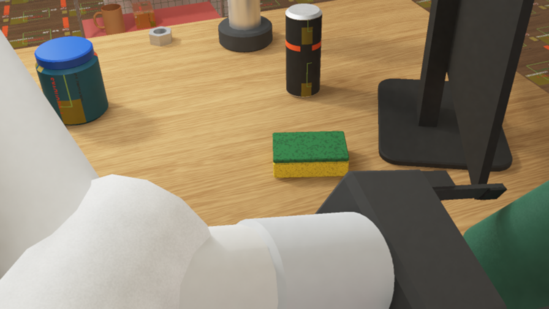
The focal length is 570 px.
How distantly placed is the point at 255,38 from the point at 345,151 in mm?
365

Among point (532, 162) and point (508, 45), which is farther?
point (532, 162)

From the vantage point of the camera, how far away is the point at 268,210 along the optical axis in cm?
67.5

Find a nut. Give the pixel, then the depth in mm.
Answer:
[160,36], 1030 mm

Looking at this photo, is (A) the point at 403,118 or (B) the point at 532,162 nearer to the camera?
(B) the point at 532,162

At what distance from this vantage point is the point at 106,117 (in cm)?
84.9

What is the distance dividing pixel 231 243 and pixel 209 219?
418mm

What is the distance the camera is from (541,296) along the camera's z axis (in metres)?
0.389

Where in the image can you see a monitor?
[476, 85]

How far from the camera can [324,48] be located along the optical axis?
1022 mm

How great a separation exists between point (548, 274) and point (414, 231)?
0.131 meters

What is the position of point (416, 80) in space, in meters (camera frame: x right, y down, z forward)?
(0.223, -0.116, 0.899)

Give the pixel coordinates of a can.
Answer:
(303,49)

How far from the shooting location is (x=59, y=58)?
77.3 centimetres

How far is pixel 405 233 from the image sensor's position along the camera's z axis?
0.307m

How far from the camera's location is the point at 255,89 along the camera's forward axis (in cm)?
90.6

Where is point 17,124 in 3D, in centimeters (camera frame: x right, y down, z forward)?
(-11.7, -1.4, 26.0)

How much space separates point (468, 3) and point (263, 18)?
0.482 m

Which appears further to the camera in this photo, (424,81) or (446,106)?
(446,106)

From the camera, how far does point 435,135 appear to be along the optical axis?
0.777m

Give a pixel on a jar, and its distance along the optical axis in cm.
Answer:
(71, 79), 78.5 cm
